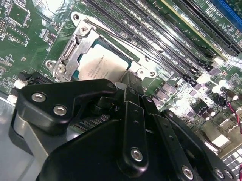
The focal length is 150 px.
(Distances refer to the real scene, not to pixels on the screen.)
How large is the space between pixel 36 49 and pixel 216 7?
0.590 feet

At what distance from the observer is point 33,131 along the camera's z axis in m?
0.068

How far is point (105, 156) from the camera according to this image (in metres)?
0.066

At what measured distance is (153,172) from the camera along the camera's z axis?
0.068 meters

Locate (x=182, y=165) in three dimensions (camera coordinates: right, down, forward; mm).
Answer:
(29, 36, 70)

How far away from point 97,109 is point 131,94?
0.031m

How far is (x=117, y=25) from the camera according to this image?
0.467 ft

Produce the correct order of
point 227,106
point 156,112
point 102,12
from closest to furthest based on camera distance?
1. point 156,112
2. point 102,12
3. point 227,106

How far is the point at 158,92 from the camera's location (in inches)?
6.55

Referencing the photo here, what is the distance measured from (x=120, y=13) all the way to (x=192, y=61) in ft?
0.288

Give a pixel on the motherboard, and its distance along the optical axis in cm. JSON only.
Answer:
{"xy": [189, 91], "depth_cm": 17.3}

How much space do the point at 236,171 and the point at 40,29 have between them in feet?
0.795

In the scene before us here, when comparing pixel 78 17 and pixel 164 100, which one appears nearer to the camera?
pixel 78 17

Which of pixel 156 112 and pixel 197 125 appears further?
pixel 197 125

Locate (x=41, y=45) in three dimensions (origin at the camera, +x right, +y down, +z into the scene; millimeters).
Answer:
(-81, -45, 151)

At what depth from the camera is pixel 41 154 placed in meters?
0.065

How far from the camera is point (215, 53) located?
0.128m

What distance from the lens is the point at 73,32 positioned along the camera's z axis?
0.146 m
